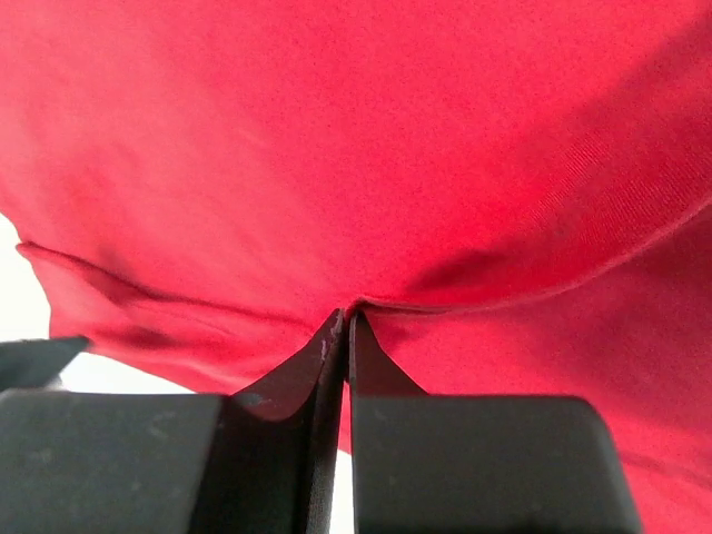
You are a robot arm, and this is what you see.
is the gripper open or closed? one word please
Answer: closed
Please compute the straight-line distance between the red cloth at (334, 134) and the surface at (22, 100). Tell me briefly.
Answer: Best guess: 280 millimeters.
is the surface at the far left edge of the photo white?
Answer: yes, it's white
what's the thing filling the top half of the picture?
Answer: a piece of red fabric
Which is closer: the surface at (664, 145), the red cloth at (334, 134)? Answer in a sentence.
Answer: I'd say the surface at (664, 145).
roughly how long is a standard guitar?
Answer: a standard full-size guitar is about one metre long.
